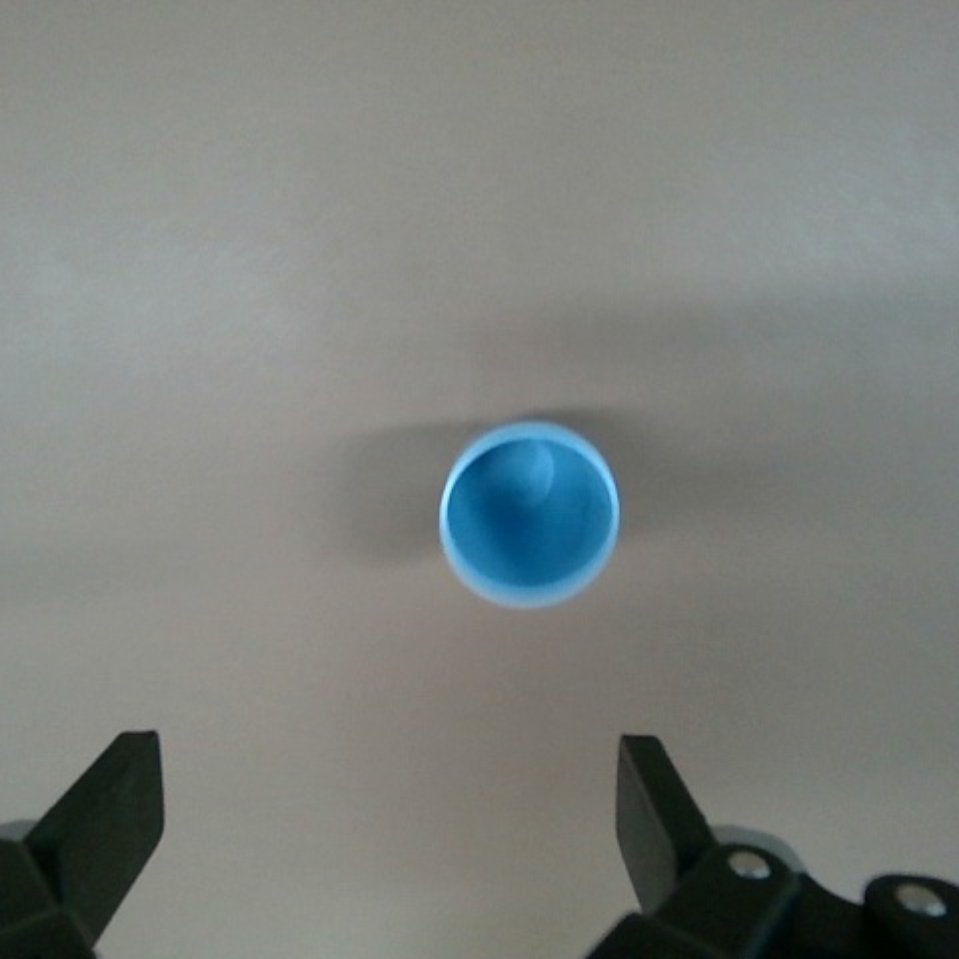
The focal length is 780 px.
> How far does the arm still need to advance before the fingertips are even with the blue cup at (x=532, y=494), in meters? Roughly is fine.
Around 0.27m forward.
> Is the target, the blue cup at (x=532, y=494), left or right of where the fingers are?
Should be right.
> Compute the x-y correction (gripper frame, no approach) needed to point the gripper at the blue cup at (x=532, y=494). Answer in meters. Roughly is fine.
Move 0.06m right and 0.04m up.
